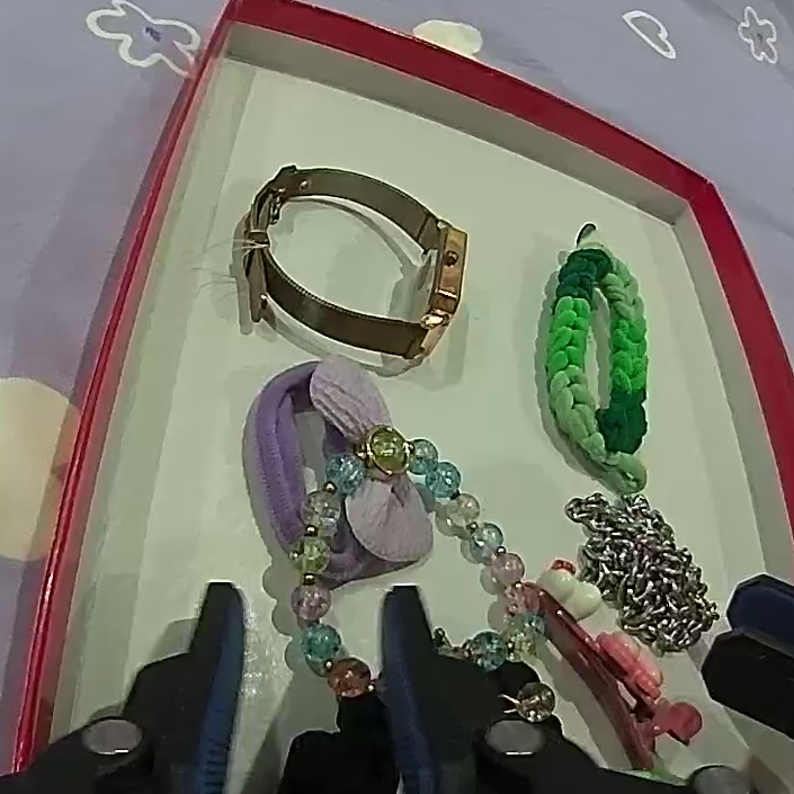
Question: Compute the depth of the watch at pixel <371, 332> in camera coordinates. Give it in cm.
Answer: Approximately 17.1 cm.

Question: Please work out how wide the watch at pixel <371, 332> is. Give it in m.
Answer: Approximately 0.057 m.

